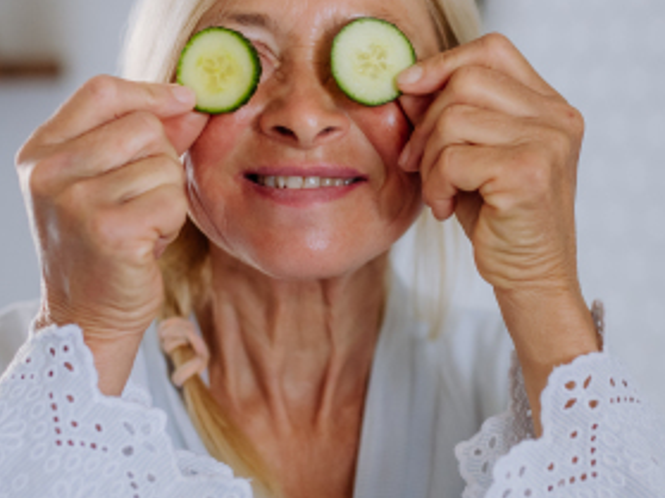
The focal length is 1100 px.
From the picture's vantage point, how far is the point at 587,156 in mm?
1784

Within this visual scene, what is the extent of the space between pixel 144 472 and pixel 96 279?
17cm

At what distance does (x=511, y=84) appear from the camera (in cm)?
104

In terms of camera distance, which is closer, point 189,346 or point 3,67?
point 189,346

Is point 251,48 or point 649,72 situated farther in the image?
point 649,72

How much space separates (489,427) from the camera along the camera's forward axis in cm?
106

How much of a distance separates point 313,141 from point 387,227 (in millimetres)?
140

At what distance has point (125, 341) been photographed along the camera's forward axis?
3.39 ft

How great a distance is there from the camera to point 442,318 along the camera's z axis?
1.39m

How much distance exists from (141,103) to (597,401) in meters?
0.50

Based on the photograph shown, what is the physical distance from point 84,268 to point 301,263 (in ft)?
0.83

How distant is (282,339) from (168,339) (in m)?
0.13

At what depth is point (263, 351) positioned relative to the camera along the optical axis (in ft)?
4.40

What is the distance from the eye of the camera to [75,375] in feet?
3.23

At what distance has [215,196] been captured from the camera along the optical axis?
120 centimetres

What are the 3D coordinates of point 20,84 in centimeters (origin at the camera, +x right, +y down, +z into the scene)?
(-89, -47, 328)

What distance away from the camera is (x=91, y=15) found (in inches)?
119

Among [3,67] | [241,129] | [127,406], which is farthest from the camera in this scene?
[3,67]

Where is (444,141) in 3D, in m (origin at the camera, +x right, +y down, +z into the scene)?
(0.11, -0.10, 1.03)

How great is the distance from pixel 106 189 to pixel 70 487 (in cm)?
26

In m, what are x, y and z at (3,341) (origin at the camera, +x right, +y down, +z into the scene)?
(-0.37, 0.11, 1.30)

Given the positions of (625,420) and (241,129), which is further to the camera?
(241,129)

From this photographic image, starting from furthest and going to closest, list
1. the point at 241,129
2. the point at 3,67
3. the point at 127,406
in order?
the point at 3,67 > the point at 241,129 > the point at 127,406
